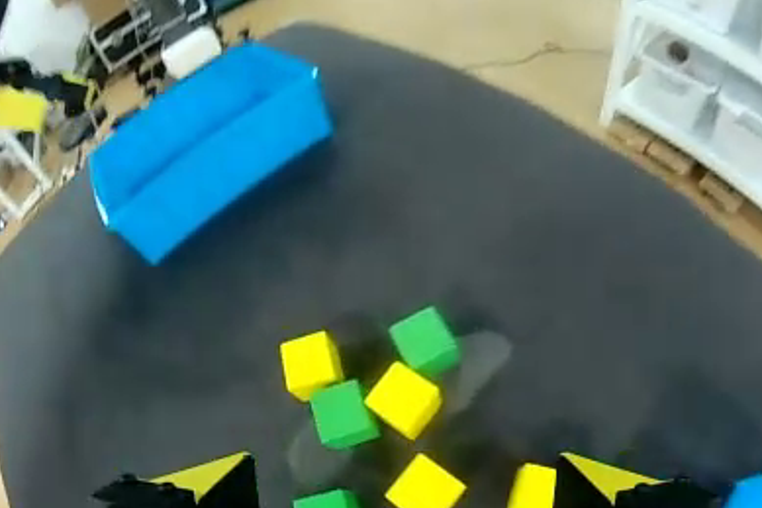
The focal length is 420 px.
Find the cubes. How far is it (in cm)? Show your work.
Pixel: (404, 399)
Edge pixels: (378, 379), (429, 419)
Size in pixels = sqrt((429 - 378)^2 + (419 - 379)^2) = 65 px
True size ≈ 3.6 cm
Distance from the camera = focal length * true size / size in pixels = 420 * 3.6 / 65 = 23.3 cm
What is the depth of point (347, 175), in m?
0.346
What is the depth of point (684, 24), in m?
0.804
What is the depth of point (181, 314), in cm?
30.1
